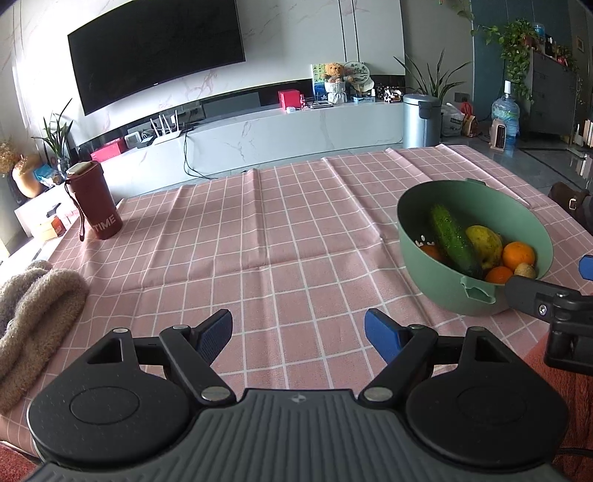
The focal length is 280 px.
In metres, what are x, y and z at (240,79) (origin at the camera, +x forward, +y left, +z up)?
(1.595, 0.389, 1.133)

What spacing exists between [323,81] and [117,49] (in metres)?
1.45

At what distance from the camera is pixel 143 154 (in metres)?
1.52

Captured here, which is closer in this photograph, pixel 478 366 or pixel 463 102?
pixel 478 366

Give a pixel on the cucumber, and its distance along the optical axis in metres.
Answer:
(454, 237), 0.252 metres

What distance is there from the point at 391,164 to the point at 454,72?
6.813ft

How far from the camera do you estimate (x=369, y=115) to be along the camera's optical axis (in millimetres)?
1670

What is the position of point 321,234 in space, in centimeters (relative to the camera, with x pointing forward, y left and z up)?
(39.9, -3.4, 1.9)

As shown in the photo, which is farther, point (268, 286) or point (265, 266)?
point (265, 266)

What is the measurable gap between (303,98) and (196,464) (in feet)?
6.40

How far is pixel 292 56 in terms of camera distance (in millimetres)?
1552

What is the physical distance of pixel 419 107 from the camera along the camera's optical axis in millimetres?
1353

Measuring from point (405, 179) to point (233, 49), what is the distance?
1.53m

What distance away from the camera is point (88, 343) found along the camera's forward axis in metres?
0.27

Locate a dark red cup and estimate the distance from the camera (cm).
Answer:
(96, 200), 43.5 cm

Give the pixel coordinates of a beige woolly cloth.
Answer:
(33,311)

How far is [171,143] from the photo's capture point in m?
1.53

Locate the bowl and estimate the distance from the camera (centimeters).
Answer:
[444, 200], 33.5 centimeters

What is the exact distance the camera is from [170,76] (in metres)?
1.39

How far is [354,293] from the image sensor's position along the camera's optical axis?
30.7 centimetres
